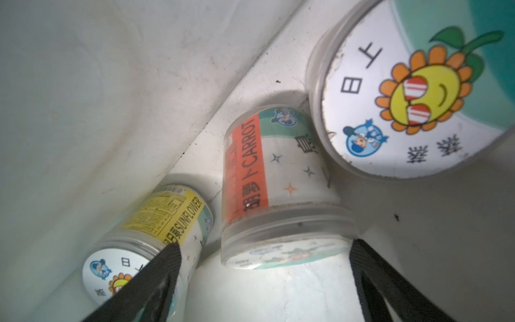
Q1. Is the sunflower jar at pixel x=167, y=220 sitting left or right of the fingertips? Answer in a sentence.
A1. Horizontally, the sunflower jar at pixel x=167, y=220 is offset from the gripper to the left.

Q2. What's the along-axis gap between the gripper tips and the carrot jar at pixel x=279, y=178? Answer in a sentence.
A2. Along where the gripper points, the separation between its tips and the carrot jar at pixel x=279, y=178 is 0.016 meters.

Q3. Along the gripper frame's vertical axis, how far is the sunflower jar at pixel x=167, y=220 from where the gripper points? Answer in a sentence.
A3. The up/down move of the end effector in its own frame that lines it up with the sunflower jar at pixel x=167, y=220 is 0.029 meters down.

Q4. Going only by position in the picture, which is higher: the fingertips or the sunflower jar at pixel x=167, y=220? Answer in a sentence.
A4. In the picture, the sunflower jar at pixel x=167, y=220 appears higher than the fingertips.

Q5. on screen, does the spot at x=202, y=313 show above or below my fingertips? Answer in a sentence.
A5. The spot at x=202, y=313 appears below the fingertips in the image.

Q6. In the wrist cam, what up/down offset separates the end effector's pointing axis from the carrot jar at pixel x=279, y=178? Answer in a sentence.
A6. In the end effector frame, the vertical misalignment between the approach axis and the carrot jar at pixel x=279, y=178 is 0.036 meters up.

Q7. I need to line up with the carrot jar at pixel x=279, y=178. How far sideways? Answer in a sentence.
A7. The horizontal offset in the image from the tool tip to the carrot jar at pixel x=279, y=178 is 0.006 meters to the right.

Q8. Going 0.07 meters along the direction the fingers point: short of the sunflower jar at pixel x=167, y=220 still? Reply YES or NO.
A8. NO

